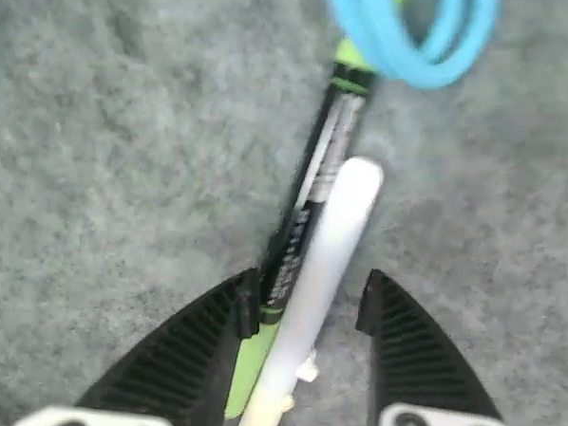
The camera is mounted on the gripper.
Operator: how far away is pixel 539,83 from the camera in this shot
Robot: About 4.3 in.
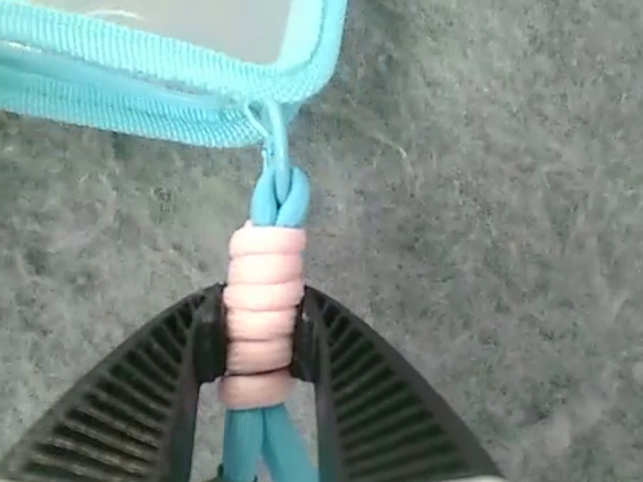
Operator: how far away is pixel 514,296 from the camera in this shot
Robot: About 9.5 in.
